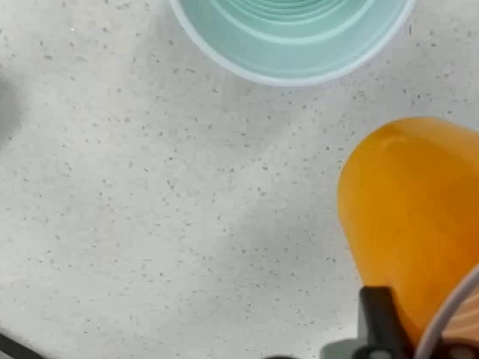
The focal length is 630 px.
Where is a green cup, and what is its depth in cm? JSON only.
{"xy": [288, 19], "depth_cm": 27.4}
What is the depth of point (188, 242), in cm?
44.0
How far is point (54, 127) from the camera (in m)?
0.382
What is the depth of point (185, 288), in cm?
46.7
